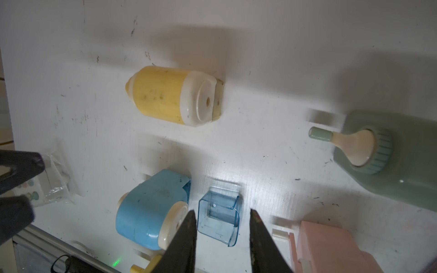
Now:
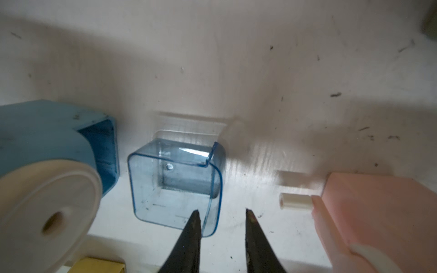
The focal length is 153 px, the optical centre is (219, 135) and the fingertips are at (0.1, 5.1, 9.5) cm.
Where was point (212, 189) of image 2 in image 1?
[235, 221]
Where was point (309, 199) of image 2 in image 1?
[287, 234]
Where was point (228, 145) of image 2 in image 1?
[244, 198]
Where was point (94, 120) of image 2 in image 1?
[185, 182]
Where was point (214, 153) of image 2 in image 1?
[237, 201]
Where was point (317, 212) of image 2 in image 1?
[289, 243]
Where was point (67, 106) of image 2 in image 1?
[174, 173]
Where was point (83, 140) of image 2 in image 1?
[184, 191]
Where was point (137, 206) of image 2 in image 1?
[198, 225]
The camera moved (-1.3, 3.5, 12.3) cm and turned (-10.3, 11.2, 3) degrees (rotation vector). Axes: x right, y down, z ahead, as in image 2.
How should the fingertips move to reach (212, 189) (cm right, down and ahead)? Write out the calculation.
Match in image 1: (235, 221)
Lens distortion: small
With the camera's turn undone = (235, 221) rotated by (10.3, -11.2, -3) degrees = (208, 187)
Disparity in x = 208 − 212 = -4 px, too small to triangulate
Depth ≈ 12.5 cm
Right of the camera ≈ -0.5 cm
Down from the camera ≈ 4.2 cm
From the fingertips = (right, down, depth) − fingertips = (-0.5, 4.2, 12.5) − (0.1, 5.1, 9.5) = (-0.6, -0.9, 3.0) cm
Between the fingers? no
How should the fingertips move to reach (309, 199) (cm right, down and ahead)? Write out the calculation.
Match in image 1: (287, 234)
Lens distortion: small
With the camera's turn undone = (287, 234) rotated by (10.3, -11.2, -3) degrees = (253, 192)
Disparity in x = 253 − 309 = -56 px
Pixels from centre = 253 − 219 = 34 px
Depth = (focal length × move right − pixels from centre × move ahead) ÷ disparity = (153 × (-1.3) − 34 × 12.3) ÷ (-56) = (-198.9 − 418.2) ÷ (-56) = -617.1 ÷ (-56) = 11.0 cm
Right of the camera ≈ 6.5 cm
Down from the camera ≈ 4.3 cm
From the fingertips = (right, down, depth) − fingertips = (6.5, 4.3, 11.0) − (0.1, 5.1, 9.5) = (6.4, -0.8, 1.5) cm
Between the fingers? no
